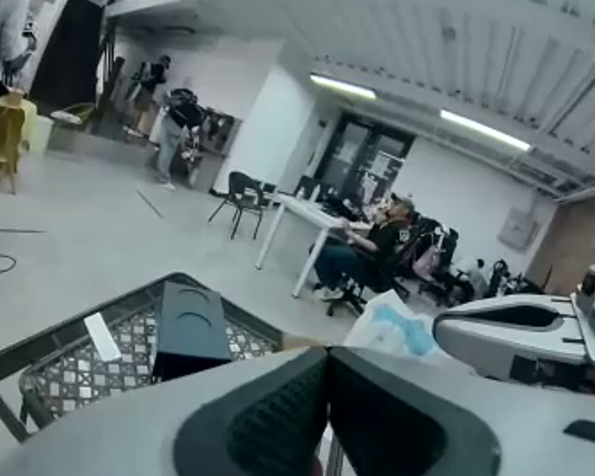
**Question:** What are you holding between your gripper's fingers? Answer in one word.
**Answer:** Nothing

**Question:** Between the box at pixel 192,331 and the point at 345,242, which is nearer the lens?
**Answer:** The box at pixel 192,331.

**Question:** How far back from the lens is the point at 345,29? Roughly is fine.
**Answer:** 9 ft.

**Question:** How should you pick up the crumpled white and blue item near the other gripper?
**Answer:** Pinch it gently and lift slowly, since it looks thin and flimsy.

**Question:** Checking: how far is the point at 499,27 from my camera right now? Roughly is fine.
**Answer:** 5 ft.

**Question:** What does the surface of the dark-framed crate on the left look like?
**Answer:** It has a lattice of small openings that makes a checkered, diamond-like pattern.

